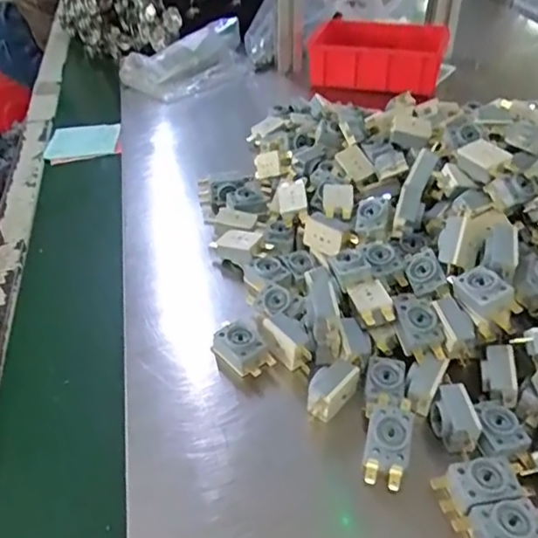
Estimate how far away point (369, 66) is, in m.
0.884
